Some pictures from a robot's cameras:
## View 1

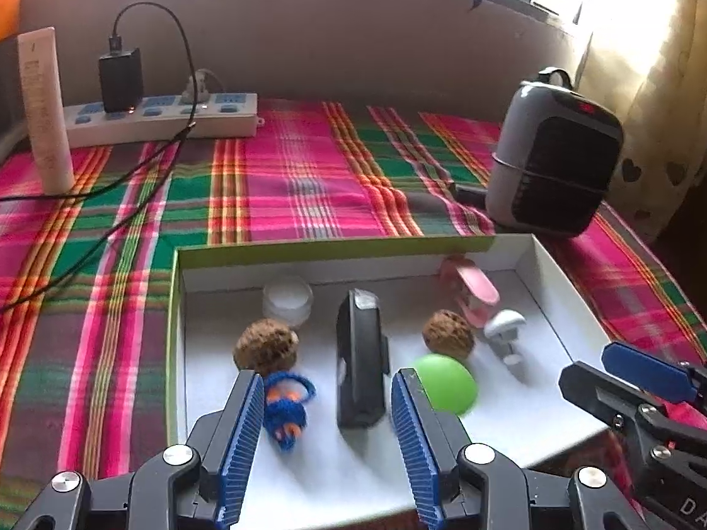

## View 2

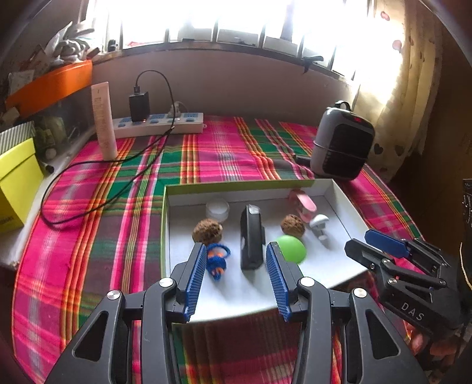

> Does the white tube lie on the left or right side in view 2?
left
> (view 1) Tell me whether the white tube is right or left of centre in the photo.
left
